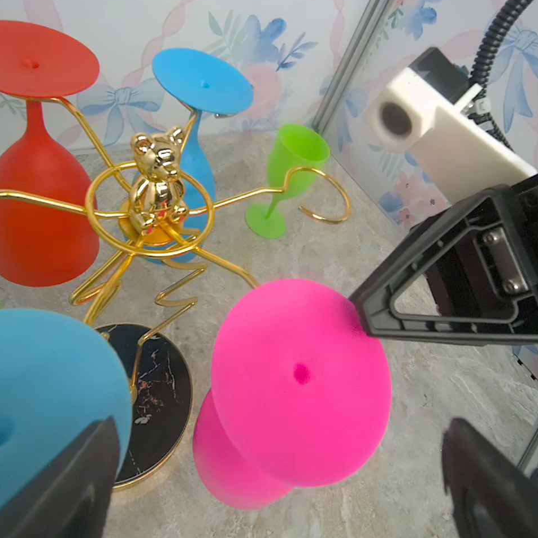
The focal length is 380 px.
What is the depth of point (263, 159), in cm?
78.5
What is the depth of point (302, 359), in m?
0.162
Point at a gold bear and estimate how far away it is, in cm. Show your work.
Location: (158, 190)
Edges: (154, 134), (158, 220)
Apparent span = sqrt((158 - 154)^2 + (220 - 134)^2) = 86 px
Actual span: about 4.3 cm
Depth = focal length * actual span / apparent span = 380 * 4.3 / 86 = 19.0 cm
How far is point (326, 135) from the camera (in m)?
1.006
